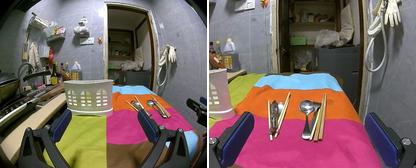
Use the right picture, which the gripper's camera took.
Q: What's the camera depth reading for the striped cloth near (301, 154) (centimetres)? Answer in JSON.
A: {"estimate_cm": 20.4}
Q: which of the doorway near (318, 17) and the large spoon near (306, 107) does the camera see from farther away
Answer in JSON.
A: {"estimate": "doorway"}
Q: Which one is closer up, pixel (212, 58) or pixel (300, 142)? Answer in JSON.
A: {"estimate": "pixel (300, 142)"}
Q: what is distance of pixel (375, 23) to the camera
Answer in centimetres. Answer in JSON.
A: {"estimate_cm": 75.9}
Q: Estimate the distance from the camera to pixel (213, 127). Answer in centimetres. Answer in JSON.
A: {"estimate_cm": 24.3}
